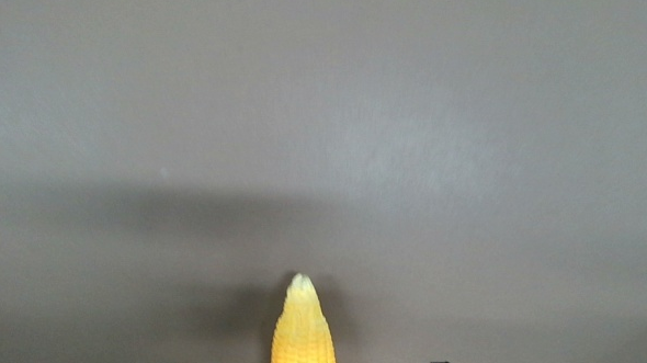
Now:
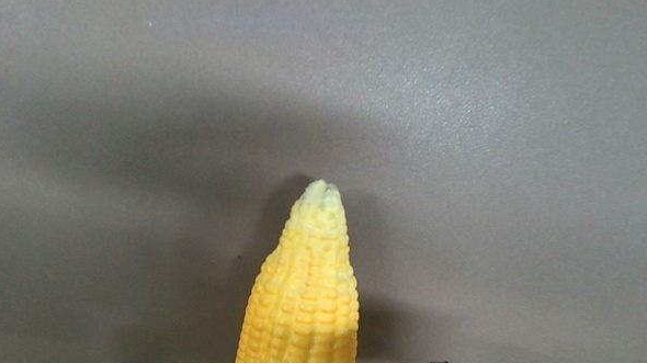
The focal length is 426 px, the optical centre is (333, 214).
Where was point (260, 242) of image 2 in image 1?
[276, 312]
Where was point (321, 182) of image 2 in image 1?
[300, 275]
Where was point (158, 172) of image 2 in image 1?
[216, 284]
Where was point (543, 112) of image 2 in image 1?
[411, 216]
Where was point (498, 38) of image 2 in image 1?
[378, 185]
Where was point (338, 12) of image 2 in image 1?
[295, 189]
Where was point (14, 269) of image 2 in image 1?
[144, 351]
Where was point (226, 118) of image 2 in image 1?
[248, 250]
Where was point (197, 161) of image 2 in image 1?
[236, 274]
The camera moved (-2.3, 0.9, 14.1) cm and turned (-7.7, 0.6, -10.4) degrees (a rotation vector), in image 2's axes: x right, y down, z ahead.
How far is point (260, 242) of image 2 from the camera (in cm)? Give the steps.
Match in image 1: (276, 312)
Lens distortion: small
Without the rotation = (276, 312) rotated by (7.7, -0.6, 10.4) degrees = (261, 242)
Parallax in x = 261 − 260 = 1 px, too small to triangulate
Depth by eye ≈ 16.6 cm
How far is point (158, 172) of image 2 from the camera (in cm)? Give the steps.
Match in image 1: (216, 284)
Lens distortion: small
Without the rotation = (216, 284) rotated by (7.7, -0.6, 10.4) degrees = (207, 204)
Parallax in x = 207 − 158 = 49 px
Pixels from centre = 207 − 333 = -126 px
Depth = (focal length × move right − pixels from centre × move ahead) ÷ parallax = (426 × (-2.3) − (-126) × 14.1) ÷ 49 = (-979.8 − (-1776.6)) ÷ 49 = 796.8 ÷ 49 = 16.3 cm
